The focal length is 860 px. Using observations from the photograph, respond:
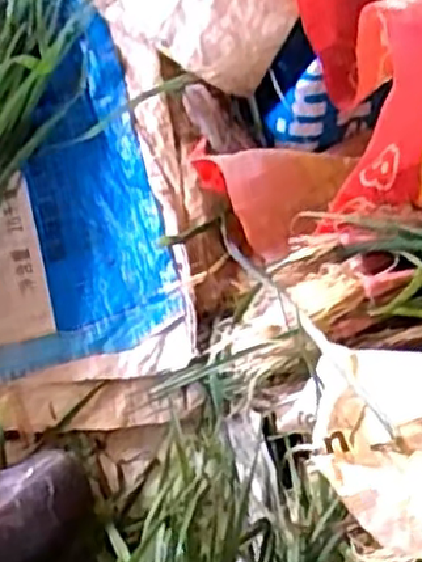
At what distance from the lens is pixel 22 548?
67.3 cm

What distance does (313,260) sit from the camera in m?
0.709

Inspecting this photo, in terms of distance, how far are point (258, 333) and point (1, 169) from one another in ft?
1.170

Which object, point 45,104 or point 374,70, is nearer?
point 374,70

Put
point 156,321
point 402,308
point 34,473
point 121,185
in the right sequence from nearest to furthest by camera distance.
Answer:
point 402,308 → point 34,473 → point 156,321 → point 121,185

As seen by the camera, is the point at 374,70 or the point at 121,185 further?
the point at 121,185

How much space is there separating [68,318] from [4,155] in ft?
0.616

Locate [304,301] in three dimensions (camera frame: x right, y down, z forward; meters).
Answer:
(0.072, 0.016, 0.662)

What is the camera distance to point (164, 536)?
2.039 ft

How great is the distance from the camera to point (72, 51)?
94.5 cm

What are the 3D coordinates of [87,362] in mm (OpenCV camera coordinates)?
(-116, 77, 810)

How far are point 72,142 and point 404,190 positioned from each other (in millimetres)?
345

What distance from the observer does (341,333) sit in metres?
0.660

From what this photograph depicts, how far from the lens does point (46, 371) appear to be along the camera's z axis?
0.811 metres

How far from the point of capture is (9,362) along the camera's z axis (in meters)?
0.822

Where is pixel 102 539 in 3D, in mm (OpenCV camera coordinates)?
(-95, 225, 732)

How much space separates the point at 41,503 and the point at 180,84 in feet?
1.405

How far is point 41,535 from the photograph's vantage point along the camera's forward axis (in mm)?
684

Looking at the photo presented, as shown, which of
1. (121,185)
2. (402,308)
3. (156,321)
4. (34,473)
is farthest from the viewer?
(121,185)

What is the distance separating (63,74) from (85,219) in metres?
0.157

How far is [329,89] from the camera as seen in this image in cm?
84.7

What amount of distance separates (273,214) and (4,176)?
282mm
